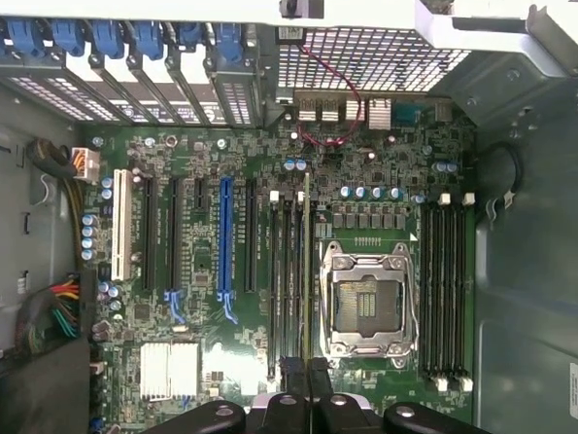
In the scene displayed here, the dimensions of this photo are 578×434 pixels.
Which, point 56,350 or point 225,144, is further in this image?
point 225,144

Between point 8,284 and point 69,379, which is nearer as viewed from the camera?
point 8,284

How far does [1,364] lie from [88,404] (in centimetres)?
10.2

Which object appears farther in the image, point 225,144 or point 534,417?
point 225,144

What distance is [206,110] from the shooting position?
0.276m

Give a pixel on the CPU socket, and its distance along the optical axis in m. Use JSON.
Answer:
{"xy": [365, 300], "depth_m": 0.311}

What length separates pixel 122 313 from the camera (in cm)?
30.5

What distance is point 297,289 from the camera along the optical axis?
0.310m

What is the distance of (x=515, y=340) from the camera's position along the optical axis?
266 millimetres

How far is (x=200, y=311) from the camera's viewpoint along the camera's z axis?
0.307m

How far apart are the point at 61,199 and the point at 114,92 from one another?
104 millimetres

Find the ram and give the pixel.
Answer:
(307, 271)

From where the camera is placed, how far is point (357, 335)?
0.307 metres

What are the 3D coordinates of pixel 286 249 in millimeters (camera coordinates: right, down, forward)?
(-2, 27, 312)

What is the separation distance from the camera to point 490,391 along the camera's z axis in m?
0.294

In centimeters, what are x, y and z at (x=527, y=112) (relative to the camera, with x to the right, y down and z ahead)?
(14.8, -6.5, 23.8)

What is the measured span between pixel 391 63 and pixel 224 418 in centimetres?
22.2

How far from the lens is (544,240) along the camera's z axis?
0.791 ft

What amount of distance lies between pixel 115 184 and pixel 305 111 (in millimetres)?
158
